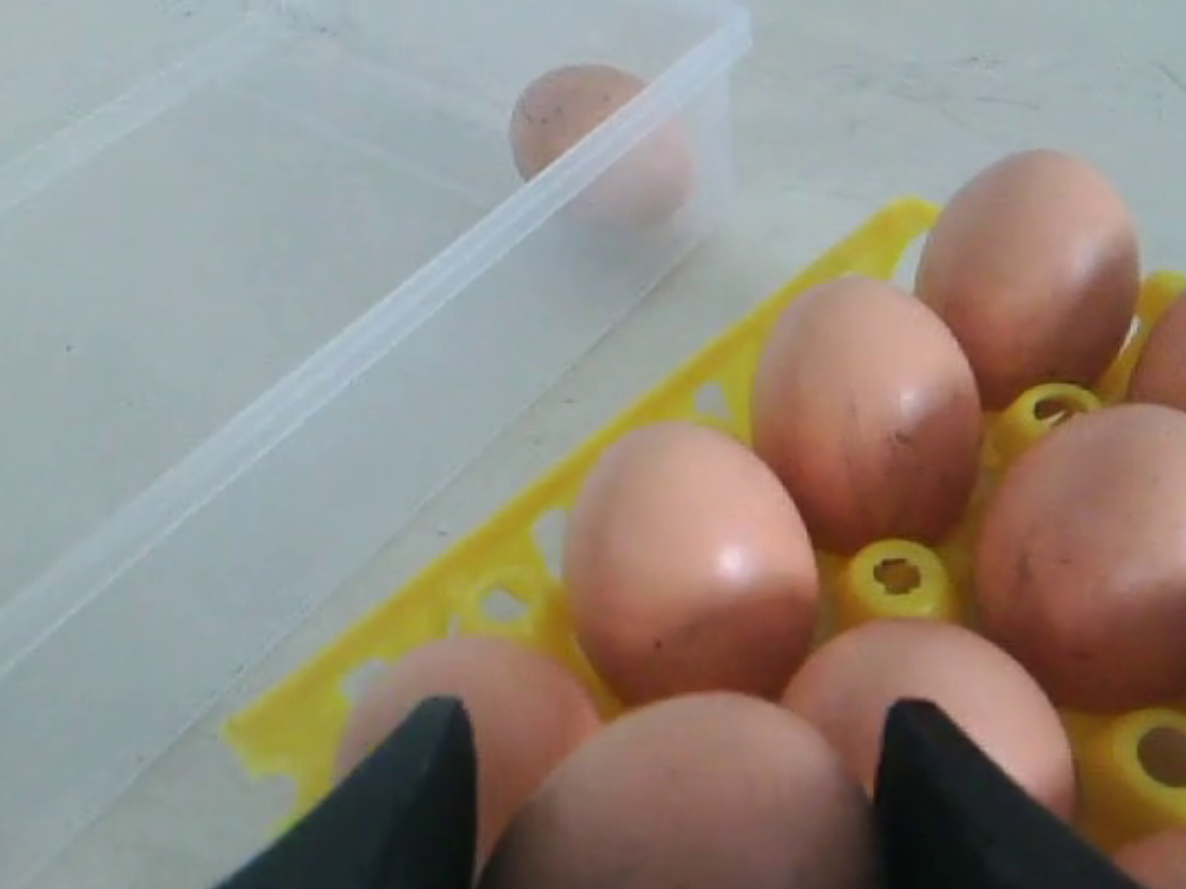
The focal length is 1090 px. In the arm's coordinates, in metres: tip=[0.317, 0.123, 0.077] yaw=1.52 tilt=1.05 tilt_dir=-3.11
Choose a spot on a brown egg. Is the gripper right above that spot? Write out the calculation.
Brown egg: at (675, 885)
Spot straight below the gripper: (679, 778)
Gap right in the image ≈ 0.003 m
Gap up in the image ≈ -0.019 m
Image right, in the arm's axes = (cos(yaw), sin(yaw)) = (cos(1.52), sin(1.52)) = (0.051, 0.999)
Image up, in the arm's axes = (-sin(yaw), cos(yaw)) = (-0.999, 0.051)
Move = gap right × image right + gap up × image up = 0.003 × (0.051, 0.999) + (-0.019) × (-0.999, 0.051) = (0.019, 0.002) m
Target = tip + move = (0.317, 0.123) + (0.019, 0.002) = (0.336, 0.125) m
Length of the move = √(0.019² + 0.002²) = 0.019 m
Lined up (within 0.02 m)? 0.019 < 0.02, so yes
